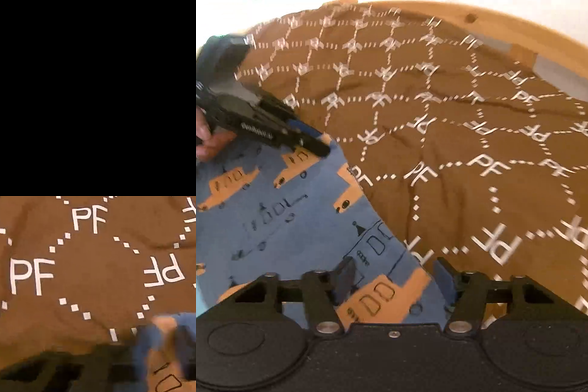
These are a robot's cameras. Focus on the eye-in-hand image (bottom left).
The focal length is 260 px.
Give me the direct distance from the spot at column 175, row 225 to the brown PF-patterned bedspread at column 88, row 208. Tell me briefly. They're about 7.7 centimetres apart.
How far is the spot at column 6, row 264 to the spot at column 19, row 235? Tell me briefly. I get 2.7 centimetres.
Between the spot at column 24, row 329 and the spot at column 4, row 311, how far is it? Tell me briefly. My estimate is 1.6 centimetres.
between the brown PF-patterned bedspread at column 88, row 208 and the spot at column 19, row 235 which is further from camera
Tell me briefly. Looks like the brown PF-patterned bedspread at column 88, row 208.
Need depth of the spot at column 95, row 200 from the camera. Tell me briefly. Around 22.0 centimetres.
Does the spot at column 175, row 225 fall at a range of less than 40 centimetres from the camera? (Y/N) Y
